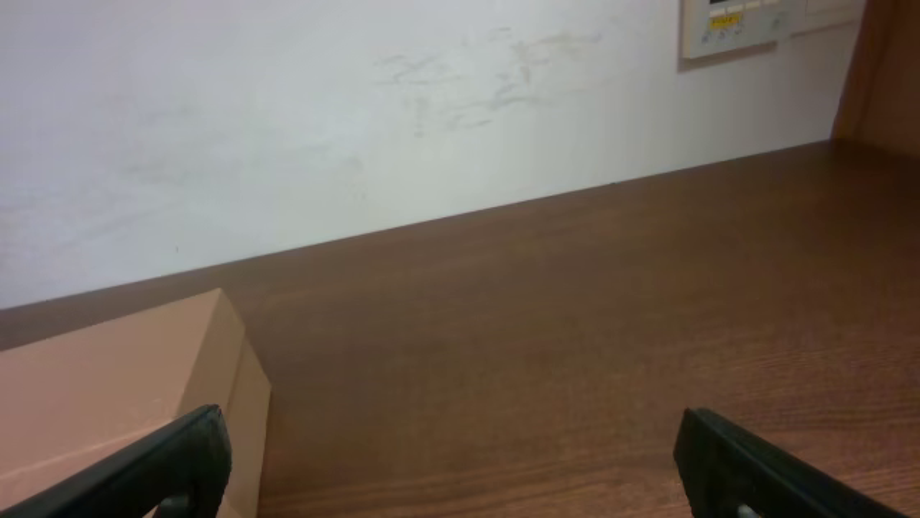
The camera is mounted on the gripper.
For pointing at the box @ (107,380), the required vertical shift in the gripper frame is down.
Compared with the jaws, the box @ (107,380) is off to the left.
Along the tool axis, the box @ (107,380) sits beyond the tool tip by 5.4 inches.
